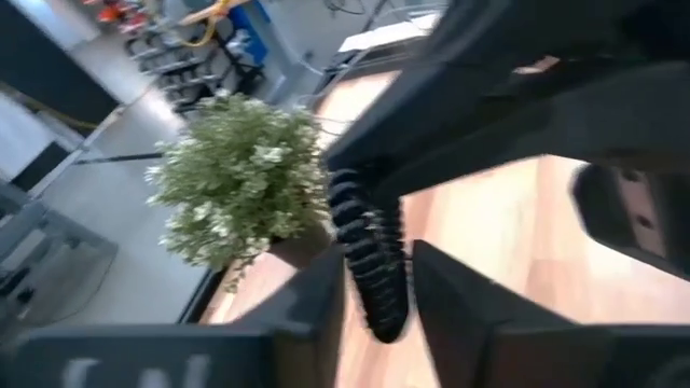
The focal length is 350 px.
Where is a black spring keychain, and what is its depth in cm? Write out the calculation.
Location: (367, 254)
Edge pixels: (356, 169), (394, 340)
Size in pixels = √((394 - 356)² + (340 - 169)²) = 175 px
True size ≈ 4.3 cm
Distance = focal length · true size / size in pixels = 350 · 4.3 / 175 = 8.6 cm
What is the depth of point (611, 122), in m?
0.082
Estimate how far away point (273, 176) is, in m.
0.327
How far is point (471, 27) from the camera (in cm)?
8.1
